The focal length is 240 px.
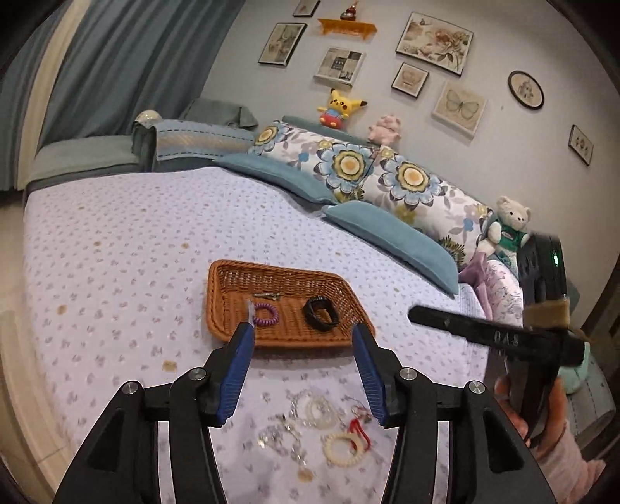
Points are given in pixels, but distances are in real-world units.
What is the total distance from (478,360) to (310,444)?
55.9 centimetres

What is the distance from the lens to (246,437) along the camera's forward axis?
0.764 ft

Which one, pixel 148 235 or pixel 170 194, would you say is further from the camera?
pixel 170 194

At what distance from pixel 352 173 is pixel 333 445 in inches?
45.08

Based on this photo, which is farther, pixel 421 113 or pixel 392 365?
pixel 421 113

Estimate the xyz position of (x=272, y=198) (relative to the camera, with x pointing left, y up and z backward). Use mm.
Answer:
(134, 278, -968)

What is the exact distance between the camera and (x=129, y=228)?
48.1 centimetres

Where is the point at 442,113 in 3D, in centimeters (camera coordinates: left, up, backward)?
(-80.8, 88.8, -102.2)

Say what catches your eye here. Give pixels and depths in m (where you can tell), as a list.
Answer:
- red cord (359,430)
- cream bead bracelet (342,448)
- small metal clip (267,296): 0.470 m
- wicker basket (228,331)
- black band (320,312)
- purple coil bracelet (267,315)

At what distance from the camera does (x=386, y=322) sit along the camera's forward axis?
55.0cm

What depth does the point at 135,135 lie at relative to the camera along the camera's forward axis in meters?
1.010

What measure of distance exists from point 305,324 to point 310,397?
0.485 feet

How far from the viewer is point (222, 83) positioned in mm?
1664

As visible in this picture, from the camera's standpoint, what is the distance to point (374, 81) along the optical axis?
3.773 feet

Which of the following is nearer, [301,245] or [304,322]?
[304,322]

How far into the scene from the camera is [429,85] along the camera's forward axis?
39.43 inches

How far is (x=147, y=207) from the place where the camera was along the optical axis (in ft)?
1.950

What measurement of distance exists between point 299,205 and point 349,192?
11.80 inches
